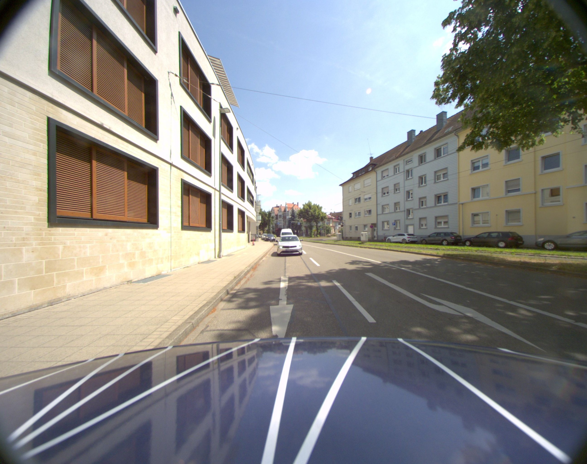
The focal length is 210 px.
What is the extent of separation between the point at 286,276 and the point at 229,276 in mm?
2140

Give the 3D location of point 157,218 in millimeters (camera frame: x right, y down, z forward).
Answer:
(-4702, -533, 7058)

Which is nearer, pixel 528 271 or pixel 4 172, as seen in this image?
pixel 4 172

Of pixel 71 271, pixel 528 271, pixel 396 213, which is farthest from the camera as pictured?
pixel 396 213

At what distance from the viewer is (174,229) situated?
26.2 feet

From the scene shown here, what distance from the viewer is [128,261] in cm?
586

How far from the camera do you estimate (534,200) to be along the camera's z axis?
18.6 meters

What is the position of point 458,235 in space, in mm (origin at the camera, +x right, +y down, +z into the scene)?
(17065, 95, 21465)

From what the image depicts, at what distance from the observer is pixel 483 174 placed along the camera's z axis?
73.1 ft

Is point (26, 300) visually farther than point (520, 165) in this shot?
No

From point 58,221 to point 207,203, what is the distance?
6.98 meters

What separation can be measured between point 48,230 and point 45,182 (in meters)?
0.93

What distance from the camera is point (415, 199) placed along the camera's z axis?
3061cm

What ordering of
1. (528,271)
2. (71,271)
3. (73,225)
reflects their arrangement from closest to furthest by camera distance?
(71,271) → (73,225) → (528,271)

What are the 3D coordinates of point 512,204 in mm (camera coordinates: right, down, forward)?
(21143, -2861, 20026)

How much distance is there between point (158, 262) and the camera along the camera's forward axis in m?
7.10

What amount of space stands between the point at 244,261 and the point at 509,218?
26.1m

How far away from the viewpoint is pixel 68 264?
4382mm

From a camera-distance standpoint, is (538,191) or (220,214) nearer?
(220,214)

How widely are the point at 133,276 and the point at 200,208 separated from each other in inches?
210

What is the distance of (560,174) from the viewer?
17.2 m

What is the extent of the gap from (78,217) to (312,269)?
24.5 feet

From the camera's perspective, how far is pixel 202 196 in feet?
35.7
